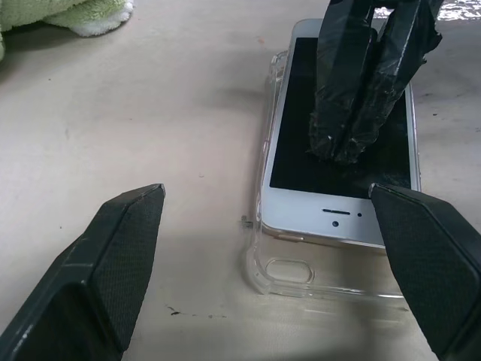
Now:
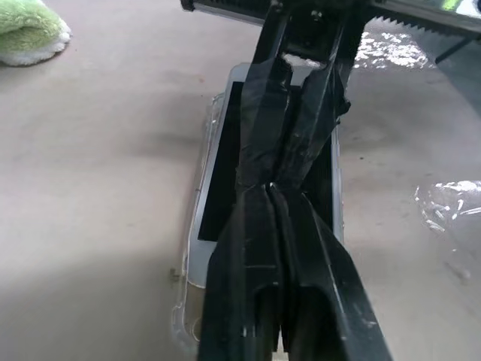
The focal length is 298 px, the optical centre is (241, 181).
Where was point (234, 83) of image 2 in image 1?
[297, 39]
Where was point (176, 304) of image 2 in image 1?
[251, 245]
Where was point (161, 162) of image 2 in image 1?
[227, 118]
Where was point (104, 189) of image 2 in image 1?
[175, 144]
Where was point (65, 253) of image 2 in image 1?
hidden
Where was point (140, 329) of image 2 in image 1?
[217, 267]
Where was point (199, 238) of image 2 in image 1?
[271, 185]
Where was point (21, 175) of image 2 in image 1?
[100, 132]
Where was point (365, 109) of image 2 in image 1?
[438, 64]
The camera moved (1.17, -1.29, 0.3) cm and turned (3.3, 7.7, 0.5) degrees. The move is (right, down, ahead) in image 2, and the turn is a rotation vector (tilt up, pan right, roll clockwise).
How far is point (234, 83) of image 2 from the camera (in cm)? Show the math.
In image 1: (297, 39)
Lens distortion: small
Corrected for the turn = (297, 39) rotated by (-3.3, -7.7, -0.5) degrees = (254, 61)
Shift in y = 61 − 83 = -22 px
Pixels from centre = 61 − 181 = -120 px
Depth = (focal length × move down − pixels from centre × move ahead) / shift = (298 × (-1.29) − (-120) × 0.3) / (-22) = (-384.42 − (-36)) / (-22) = -348.42 / (-22) = 15.8 cm
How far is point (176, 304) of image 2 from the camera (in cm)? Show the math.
In image 1: (251, 245)
Lens distortion: small
Corrected for the turn = (251, 245) rotated by (-3.3, -7.7, -0.5) degrees = (211, 264)
Shift in y = 264 − 304 = -40 px
Pixels from centre = 264 − 181 = 83 px
Depth = (focal length × move down − pixels from centre × move ahead) / shift = (298 × (-1.29) − 83 × 0.3) / (-40) = (-384.42 − 24.9) / (-40) = -409.32 / (-40) = 10.2 cm
